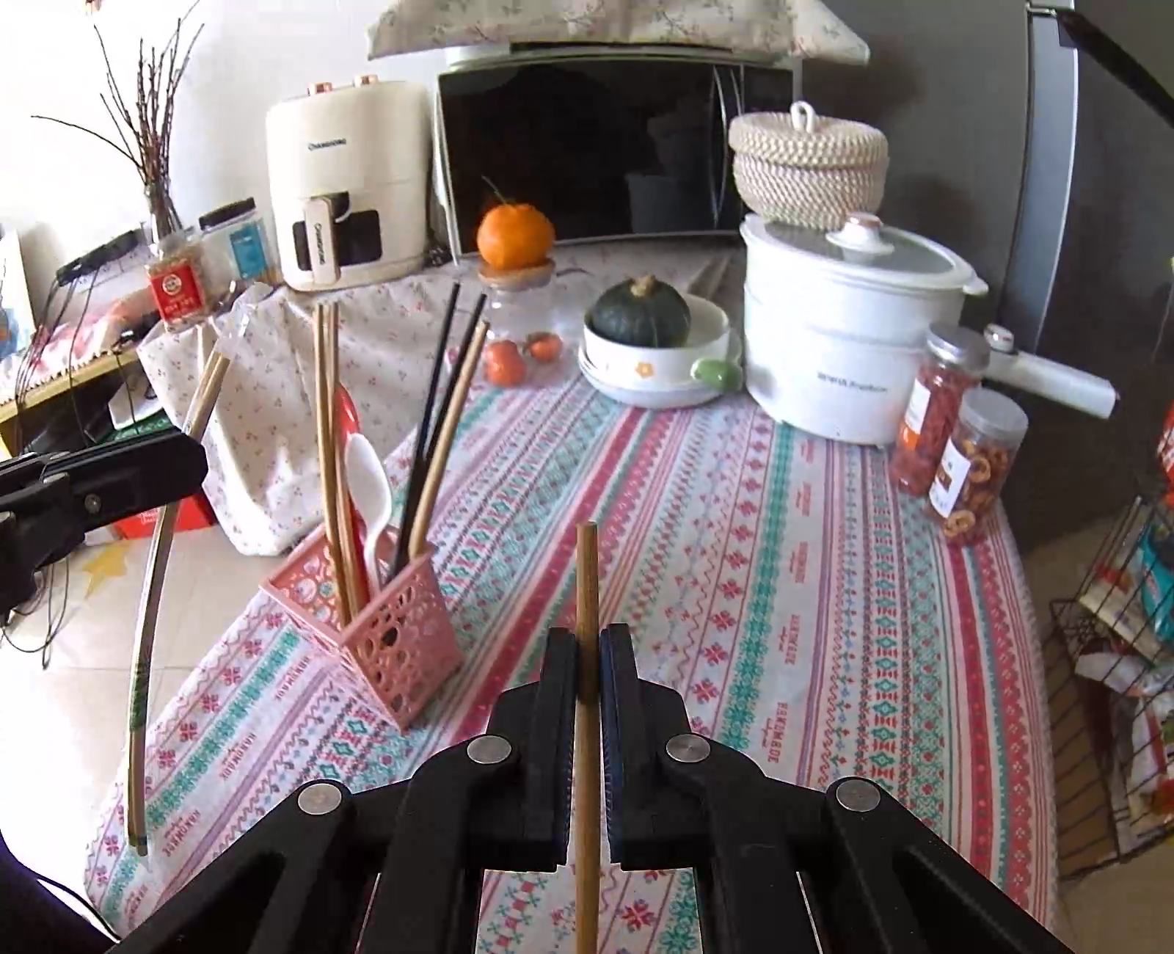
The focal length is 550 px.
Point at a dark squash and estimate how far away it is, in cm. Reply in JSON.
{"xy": [642, 312], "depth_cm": 51.4}
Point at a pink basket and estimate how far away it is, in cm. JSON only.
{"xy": [397, 650], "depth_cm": 27.4}
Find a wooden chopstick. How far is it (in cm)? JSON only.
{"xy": [430, 481], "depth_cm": 26.8}
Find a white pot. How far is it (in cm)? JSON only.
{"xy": [841, 310], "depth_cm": 40.0}
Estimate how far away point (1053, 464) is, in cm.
60.5
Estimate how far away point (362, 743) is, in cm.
29.1
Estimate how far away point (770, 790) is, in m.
0.069
